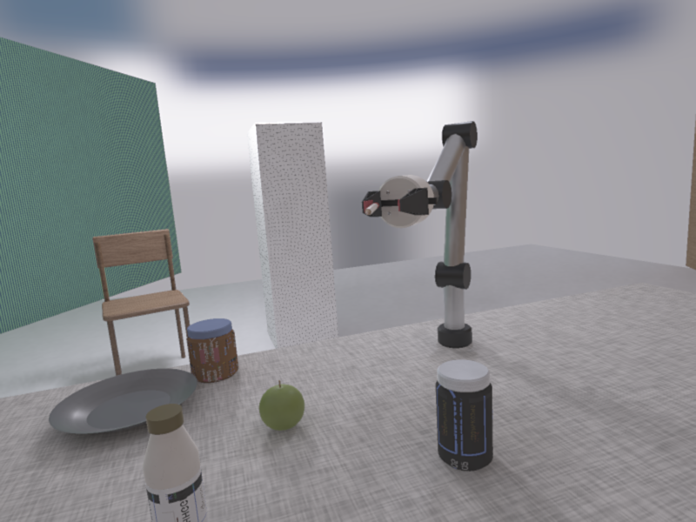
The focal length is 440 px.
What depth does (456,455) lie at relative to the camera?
0.50 metres

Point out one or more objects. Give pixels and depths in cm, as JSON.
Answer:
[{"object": "bottle", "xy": [172, 469], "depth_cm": 37.6}, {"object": "jar", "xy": [212, 350], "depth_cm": 77.2}, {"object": "plate", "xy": [121, 400], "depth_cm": 73.3}]

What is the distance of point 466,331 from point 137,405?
0.60 m

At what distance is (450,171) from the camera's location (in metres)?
0.82

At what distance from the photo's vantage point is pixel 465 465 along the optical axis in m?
0.50

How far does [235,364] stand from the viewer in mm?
809

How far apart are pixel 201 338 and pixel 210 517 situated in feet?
1.16

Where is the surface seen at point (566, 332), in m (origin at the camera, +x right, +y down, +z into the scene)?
(0.454, 0.149, 0.909)

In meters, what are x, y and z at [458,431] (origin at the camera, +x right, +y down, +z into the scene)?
(0.124, 0.191, 0.492)

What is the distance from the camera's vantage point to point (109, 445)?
0.61m

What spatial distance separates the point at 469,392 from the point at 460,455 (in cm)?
7.6

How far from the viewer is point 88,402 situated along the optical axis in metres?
0.72

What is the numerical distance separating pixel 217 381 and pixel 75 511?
1.043ft

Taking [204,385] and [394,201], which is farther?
[204,385]

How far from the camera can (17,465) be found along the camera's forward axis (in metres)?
0.58

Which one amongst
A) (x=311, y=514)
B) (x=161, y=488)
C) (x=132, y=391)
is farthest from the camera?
(x=132, y=391)

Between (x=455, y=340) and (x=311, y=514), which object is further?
(x=455, y=340)

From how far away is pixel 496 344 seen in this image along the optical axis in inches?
34.25
